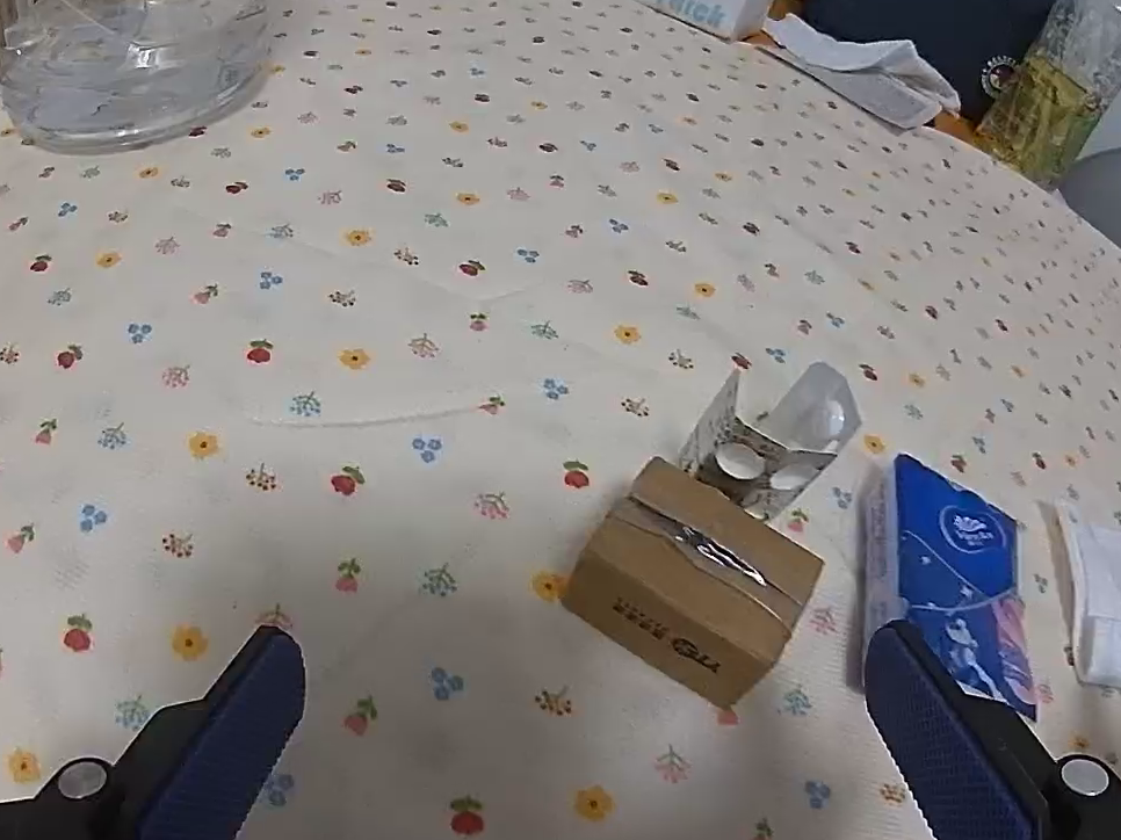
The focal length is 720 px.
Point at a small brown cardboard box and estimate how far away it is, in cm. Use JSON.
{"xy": [680, 577], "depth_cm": 13.7}
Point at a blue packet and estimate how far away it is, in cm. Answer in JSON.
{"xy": [938, 540], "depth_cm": 17.3}
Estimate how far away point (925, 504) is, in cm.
18.3
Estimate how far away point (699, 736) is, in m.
0.145
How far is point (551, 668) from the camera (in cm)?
14.6
